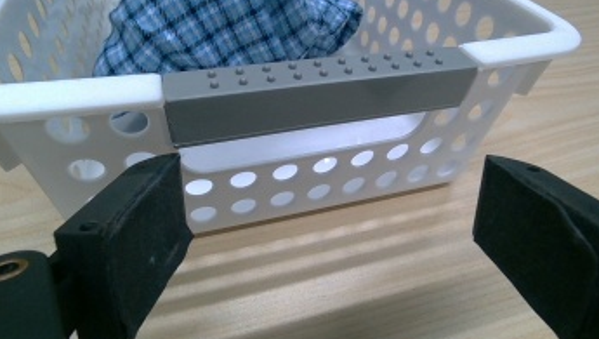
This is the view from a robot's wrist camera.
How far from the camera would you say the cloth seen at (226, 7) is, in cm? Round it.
14 cm.

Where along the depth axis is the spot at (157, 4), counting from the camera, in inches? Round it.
5 in.

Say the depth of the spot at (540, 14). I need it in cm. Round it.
12 cm.

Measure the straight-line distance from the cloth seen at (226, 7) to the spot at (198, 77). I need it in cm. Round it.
7 cm.

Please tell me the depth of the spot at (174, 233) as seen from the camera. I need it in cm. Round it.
9 cm.

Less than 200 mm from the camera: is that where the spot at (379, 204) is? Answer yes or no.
Yes.

